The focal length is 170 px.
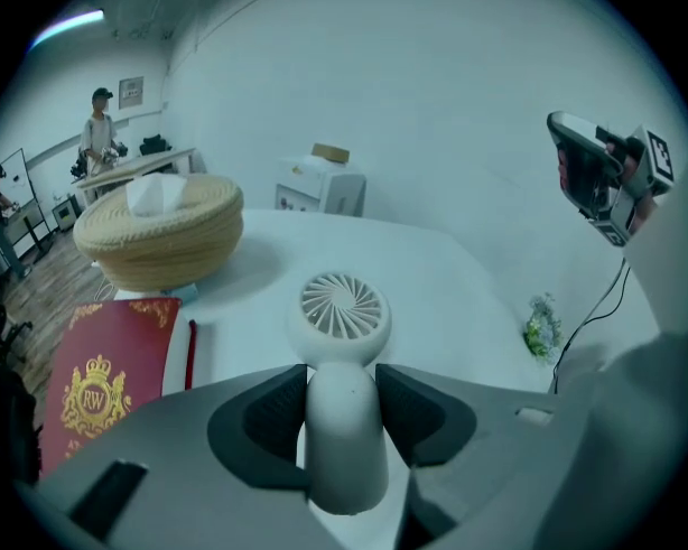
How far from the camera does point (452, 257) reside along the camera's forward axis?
483mm

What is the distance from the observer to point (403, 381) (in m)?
0.073

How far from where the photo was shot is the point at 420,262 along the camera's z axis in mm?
402

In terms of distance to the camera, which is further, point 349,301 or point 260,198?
point 260,198

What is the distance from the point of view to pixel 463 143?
47.8cm

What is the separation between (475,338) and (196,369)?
428 mm

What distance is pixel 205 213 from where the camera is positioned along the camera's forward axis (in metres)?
0.144

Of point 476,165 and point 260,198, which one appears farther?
point 260,198

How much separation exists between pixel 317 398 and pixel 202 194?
0.257m

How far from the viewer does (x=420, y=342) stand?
23.2 cm

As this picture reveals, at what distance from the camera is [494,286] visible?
0.436 meters

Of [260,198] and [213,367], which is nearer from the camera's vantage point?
[213,367]

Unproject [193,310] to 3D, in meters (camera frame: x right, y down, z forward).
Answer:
(-0.198, 0.046, 0.177)

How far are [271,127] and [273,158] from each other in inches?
8.50

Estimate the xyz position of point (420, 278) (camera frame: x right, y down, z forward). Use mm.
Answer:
(168, 7, 353)

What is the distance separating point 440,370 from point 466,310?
0.176m

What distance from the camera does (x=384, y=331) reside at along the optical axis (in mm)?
101

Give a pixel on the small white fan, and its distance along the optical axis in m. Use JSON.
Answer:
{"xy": [341, 309], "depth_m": 0.104}
